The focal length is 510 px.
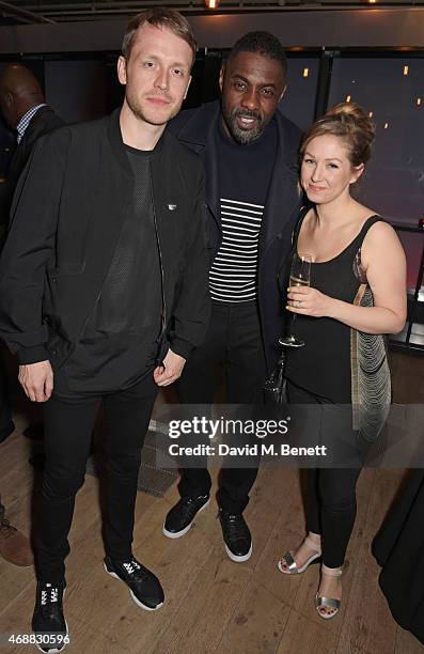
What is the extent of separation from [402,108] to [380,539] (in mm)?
4577

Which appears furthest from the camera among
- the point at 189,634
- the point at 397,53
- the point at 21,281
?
the point at 397,53

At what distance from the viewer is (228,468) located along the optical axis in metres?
2.46

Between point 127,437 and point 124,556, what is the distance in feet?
1.88

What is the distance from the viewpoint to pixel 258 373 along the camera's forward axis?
2.28 metres

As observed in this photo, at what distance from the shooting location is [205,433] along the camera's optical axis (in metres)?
2.91

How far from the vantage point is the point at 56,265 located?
1550 millimetres

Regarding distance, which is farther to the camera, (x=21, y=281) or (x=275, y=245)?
(x=275, y=245)

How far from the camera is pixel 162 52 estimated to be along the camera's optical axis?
58.8 inches

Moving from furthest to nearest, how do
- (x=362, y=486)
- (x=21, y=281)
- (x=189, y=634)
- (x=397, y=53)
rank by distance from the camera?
(x=397, y=53)
(x=362, y=486)
(x=189, y=634)
(x=21, y=281)

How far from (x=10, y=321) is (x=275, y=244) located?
3.43 ft

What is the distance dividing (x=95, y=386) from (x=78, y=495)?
4.12 ft

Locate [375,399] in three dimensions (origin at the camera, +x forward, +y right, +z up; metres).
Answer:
(1.83, 0.58, -0.26)

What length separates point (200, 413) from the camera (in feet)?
8.27

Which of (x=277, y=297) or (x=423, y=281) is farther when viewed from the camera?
(x=423, y=281)

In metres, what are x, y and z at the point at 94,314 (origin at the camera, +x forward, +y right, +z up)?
(1.58, -0.36, 0.04)

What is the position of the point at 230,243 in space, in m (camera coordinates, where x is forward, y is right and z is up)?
(2.10, 0.07, 0.34)

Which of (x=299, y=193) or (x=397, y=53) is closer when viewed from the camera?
(x=299, y=193)

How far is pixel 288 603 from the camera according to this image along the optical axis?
6.97ft

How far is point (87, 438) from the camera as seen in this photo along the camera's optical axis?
68.1 inches

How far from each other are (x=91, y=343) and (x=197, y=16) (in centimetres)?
534

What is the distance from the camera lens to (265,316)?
7.06ft

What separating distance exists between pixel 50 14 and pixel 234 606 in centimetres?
707
